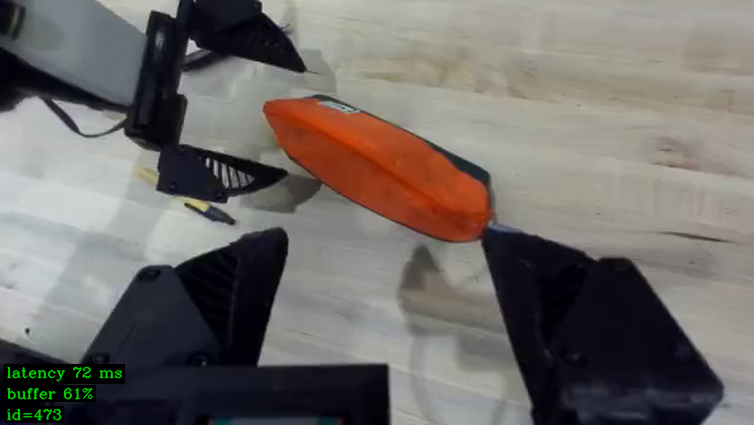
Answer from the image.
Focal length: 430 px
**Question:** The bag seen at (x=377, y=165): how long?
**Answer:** about 224mm

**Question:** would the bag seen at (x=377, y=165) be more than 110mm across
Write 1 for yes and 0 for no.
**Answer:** 0

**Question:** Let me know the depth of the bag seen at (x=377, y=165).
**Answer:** about 352mm

